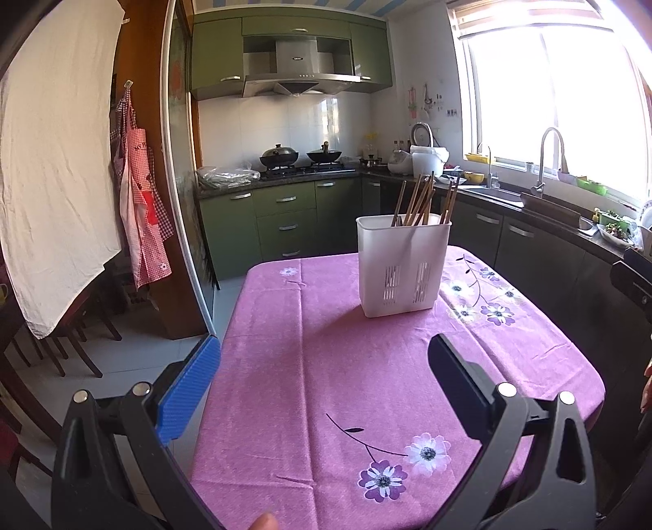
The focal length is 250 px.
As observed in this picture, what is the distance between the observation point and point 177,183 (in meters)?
1.149

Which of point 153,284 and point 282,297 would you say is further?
point 153,284

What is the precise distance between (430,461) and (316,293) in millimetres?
365

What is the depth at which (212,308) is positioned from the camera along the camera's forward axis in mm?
1579

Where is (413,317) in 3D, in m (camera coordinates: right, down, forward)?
(0.153, 0.085, 0.400)

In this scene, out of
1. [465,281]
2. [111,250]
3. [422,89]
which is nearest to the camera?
[465,281]

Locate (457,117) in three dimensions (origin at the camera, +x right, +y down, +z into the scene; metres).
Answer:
(0.988, -1.110, 1.414)

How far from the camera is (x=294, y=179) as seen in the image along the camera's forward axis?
1.772 meters

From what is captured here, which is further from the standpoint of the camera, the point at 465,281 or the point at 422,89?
the point at 422,89

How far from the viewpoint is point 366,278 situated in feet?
1.230

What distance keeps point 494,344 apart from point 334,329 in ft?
0.865

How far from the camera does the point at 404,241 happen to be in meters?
0.346

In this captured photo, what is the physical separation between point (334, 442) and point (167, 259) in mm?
1252

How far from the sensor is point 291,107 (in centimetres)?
199.0

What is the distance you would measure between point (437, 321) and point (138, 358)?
5.428 feet

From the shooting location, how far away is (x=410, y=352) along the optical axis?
0.330 metres

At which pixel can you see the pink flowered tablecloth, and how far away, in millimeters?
(326, 367), 322 millimeters

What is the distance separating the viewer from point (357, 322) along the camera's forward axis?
404 millimetres
